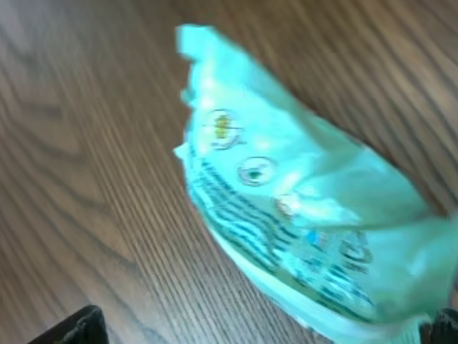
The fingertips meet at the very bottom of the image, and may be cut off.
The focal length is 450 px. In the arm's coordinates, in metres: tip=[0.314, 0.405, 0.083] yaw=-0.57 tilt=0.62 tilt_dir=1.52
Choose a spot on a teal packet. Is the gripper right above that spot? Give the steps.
Teal packet: at (322, 224)
Going straight down, the gripper lands at: (316, 295)
Offset right in the picture ≈ 0.002 m
Offset up in the picture ≈ 0.021 m
Picture right, in the arm's axes = (cos(yaw), sin(yaw)) = (cos(-0.57), sin(-0.57)) = (0.842, -0.540)
Picture up, in the arm's axes = (-sin(yaw), cos(yaw)) = (0.540, 0.842)
Move = offset right × picture right + offset up × picture up = 0.002 × (0.842, -0.540) + 0.021 × (0.540, 0.842) = (0.013, 0.017) m
New position = tip + move = (0.314, 0.405) + (0.013, 0.017) = (0.327, 0.422) m
Distance to move = √(0.013² + 0.017²) = 0.021 m
Lined up (within 0.02 m)? 0.021 ≥ 0.02, so no
